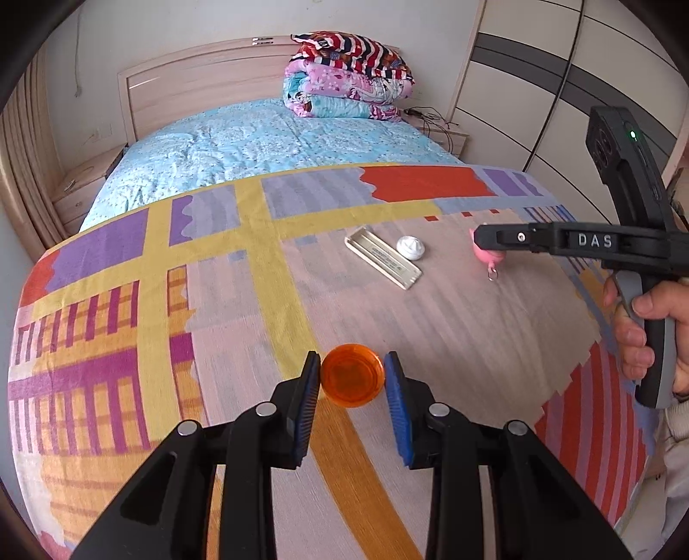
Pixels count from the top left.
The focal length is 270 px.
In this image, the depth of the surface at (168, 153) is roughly 79.9 centimeters.
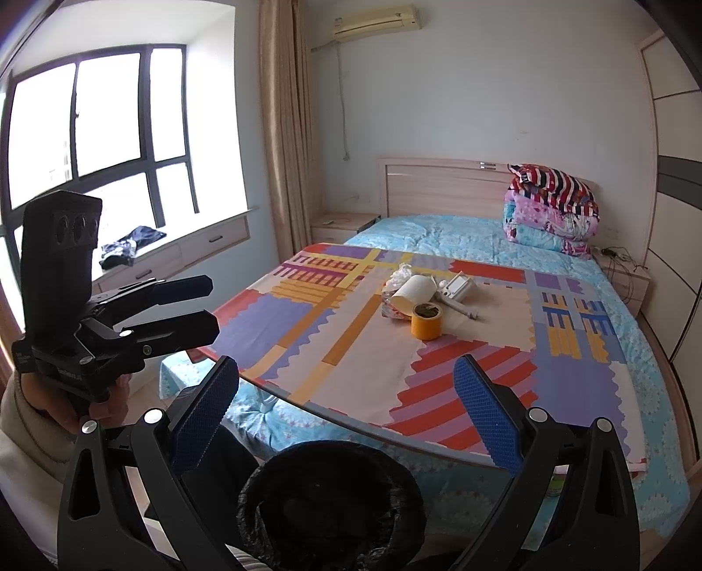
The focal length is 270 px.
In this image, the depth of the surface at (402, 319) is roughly 44.7 centimeters.
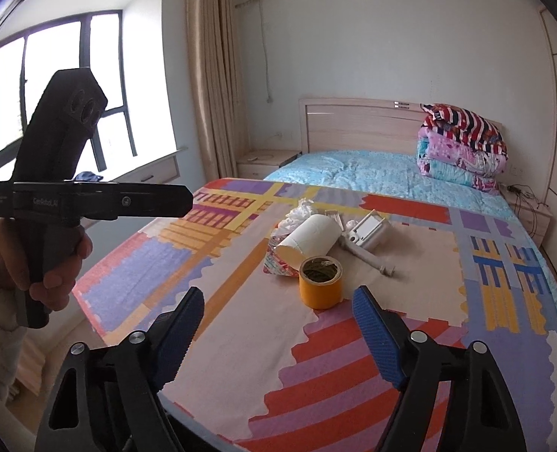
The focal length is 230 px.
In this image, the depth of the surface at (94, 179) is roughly 123.6 centimeters.
